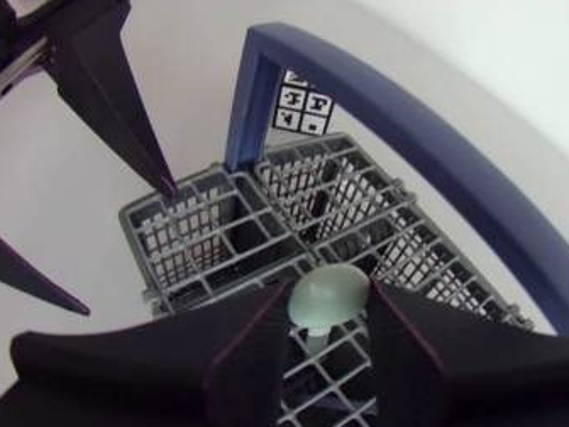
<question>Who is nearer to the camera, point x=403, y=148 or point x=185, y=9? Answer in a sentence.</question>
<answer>It looks like point x=403, y=148 is nearer.</answer>
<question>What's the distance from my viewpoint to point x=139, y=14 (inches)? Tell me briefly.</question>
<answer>About 21.8 inches.</answer>
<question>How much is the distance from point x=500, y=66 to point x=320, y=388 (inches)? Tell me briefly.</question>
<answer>23.9 inches or so.</answer>
